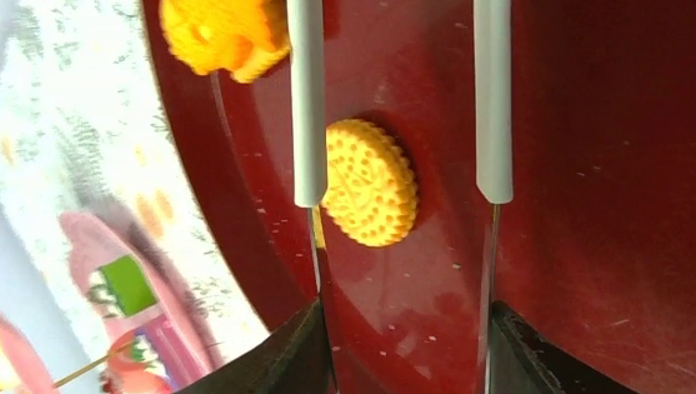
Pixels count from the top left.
- Is it the spot at column 689, row 260 or the yellow shaped pastry seen at column 225, row 14 that's closer to the camera?
= spot at column 689, row 260
- whether the round yellow biscuit seen at column 370, row 183 is farther from the viewer than the spot at column 607, row 114
Answer yes or no.
= Yes
- Can you see whether the spot at column 366, row 339 or the spot at column 694, row 372 is farther from the camera?
= spot at column 366, row 339
- How far is the spot at column 589, row 319 from the round yellow biscuit seen at column 370, row 183? I need it in metres.
= 0.086
- What's the difference between how far the spot at column 129, row 104 is and how far the spot at column 589, row 319 is from the camera? I need it in metres.
= 0.207
- Estimate, in the real 3D scene, the distance from the spot at column 108, row 140 to the yellow shaped pastry seen at column 225, row 14. I need it in metres.
= 0.259
- Please tell me the depth of the spot at column 108, row 140 as seen from the camera. I need it in metres.
= 0.421
- For the log: distance between the spot at column 694, row 372 and the spot at column 129, row 104? I need it in metres.
= 0.343
